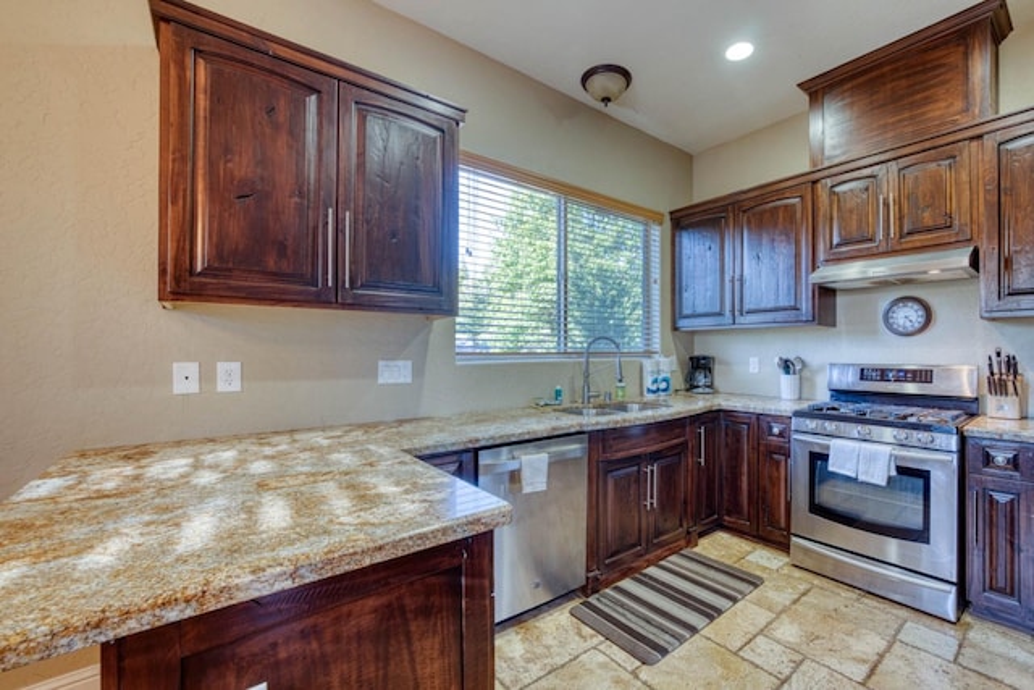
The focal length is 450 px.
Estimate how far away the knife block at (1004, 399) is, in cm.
238.9
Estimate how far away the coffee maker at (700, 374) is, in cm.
383.6
